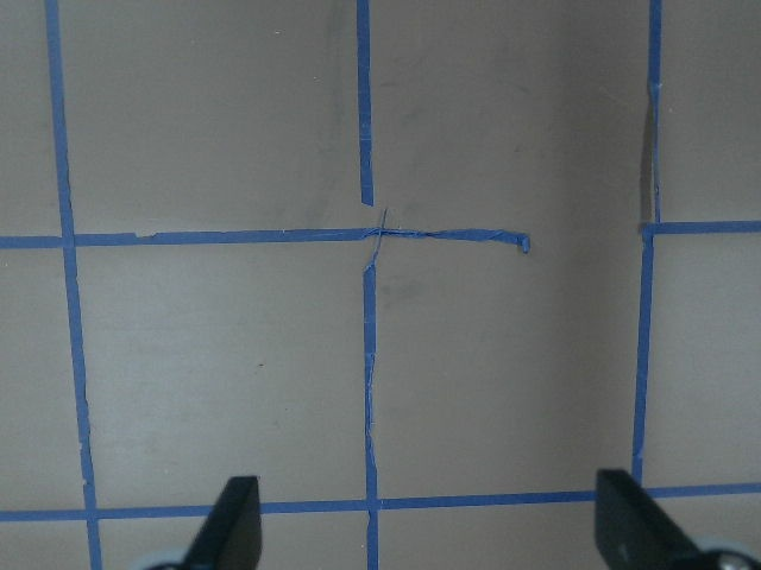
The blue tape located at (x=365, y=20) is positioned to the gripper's left.
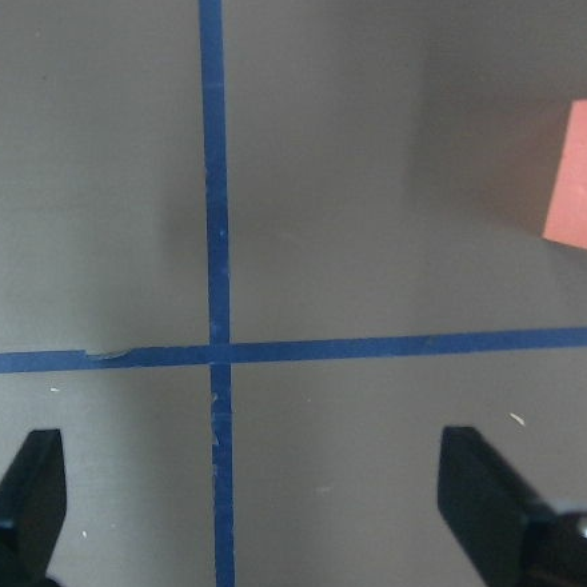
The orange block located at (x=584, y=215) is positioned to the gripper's right.
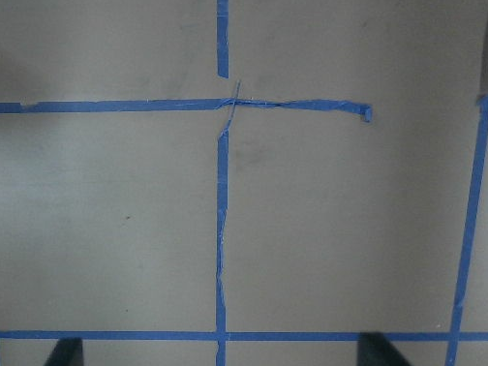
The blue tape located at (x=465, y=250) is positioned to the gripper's right.
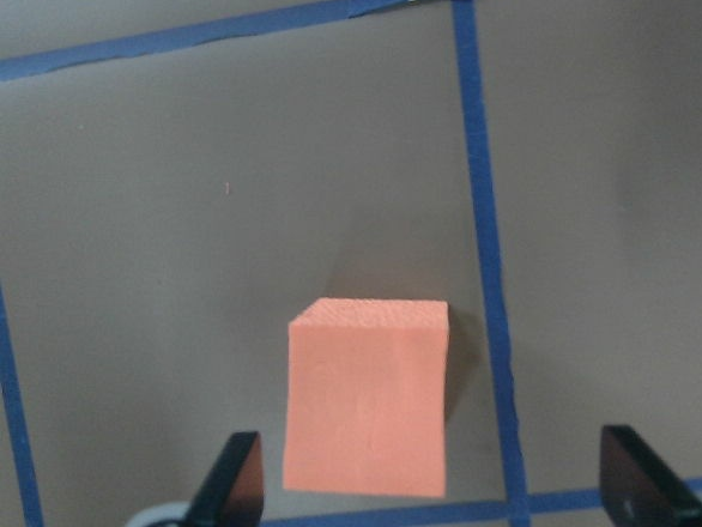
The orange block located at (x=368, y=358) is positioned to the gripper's left.
